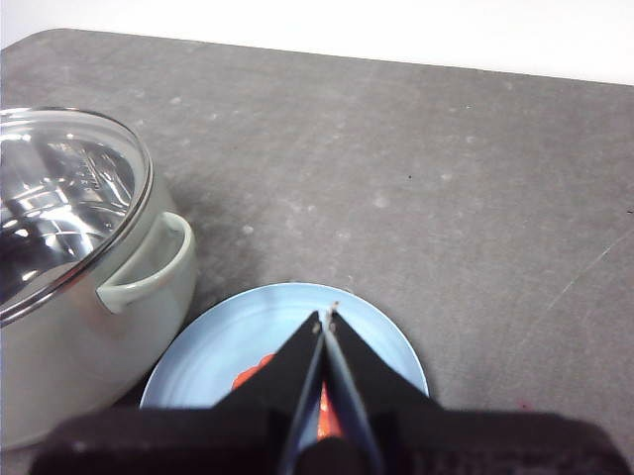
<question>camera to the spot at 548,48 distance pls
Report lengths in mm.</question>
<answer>The spot at 548,48 is at a depth of 635mm.</answer>
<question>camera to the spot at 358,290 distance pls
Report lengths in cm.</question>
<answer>The spot at 358,290 sits 40.1cm from the camera.</answer>
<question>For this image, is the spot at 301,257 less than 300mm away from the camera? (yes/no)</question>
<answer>No</answer>
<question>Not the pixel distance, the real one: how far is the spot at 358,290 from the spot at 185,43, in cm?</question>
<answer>Measured in 3D, the distance from the spot at 358,290 to the spot at 185,43 is 63.0cm.</answer>
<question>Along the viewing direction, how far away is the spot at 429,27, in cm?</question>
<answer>The spot at 429,27 appears at a camera distance of 66.8cm.</answer>
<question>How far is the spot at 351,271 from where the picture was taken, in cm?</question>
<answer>In camera coordinates, the spot at 351,271 has a depth of 41.7cm.</answer>
